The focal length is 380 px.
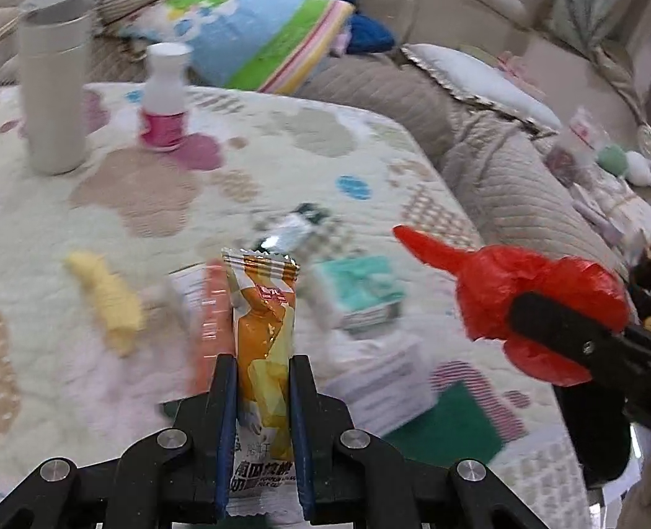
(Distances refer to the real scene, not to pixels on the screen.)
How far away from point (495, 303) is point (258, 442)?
102 mm

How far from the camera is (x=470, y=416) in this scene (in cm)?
24.7

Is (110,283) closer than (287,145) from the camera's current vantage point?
Yes

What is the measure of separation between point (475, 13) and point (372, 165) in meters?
1.677

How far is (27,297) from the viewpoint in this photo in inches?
8.11

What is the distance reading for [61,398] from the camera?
17.8 centimetres

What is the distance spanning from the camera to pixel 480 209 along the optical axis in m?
1.119

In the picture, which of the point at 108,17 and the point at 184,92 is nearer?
the point at 184,92

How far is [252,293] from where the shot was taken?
120mm

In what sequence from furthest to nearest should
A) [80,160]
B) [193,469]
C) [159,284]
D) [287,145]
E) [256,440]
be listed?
[287,145]
[80,160]
[159,284]
[256,440]
[193,469]

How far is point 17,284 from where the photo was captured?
208mm

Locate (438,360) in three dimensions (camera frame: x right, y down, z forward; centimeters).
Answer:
(9.7, 7.9, 30.7)

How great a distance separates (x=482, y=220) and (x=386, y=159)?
28.88 inches

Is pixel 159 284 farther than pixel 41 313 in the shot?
Yes

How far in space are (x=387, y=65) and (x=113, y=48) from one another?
0.904m

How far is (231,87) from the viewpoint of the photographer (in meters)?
0.865

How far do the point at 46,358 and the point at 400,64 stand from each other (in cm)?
178.3

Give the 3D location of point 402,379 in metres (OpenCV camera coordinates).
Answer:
(0.049, 0.070, 0.227)

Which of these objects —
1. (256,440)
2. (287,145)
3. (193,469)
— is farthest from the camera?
(287,145)

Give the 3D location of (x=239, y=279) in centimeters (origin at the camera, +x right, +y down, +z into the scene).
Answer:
(-2.8, 0.5, 12.1)

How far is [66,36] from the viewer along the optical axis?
0.653 feet

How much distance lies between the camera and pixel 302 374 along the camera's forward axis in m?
0.103

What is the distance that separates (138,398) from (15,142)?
31.1 centimetres
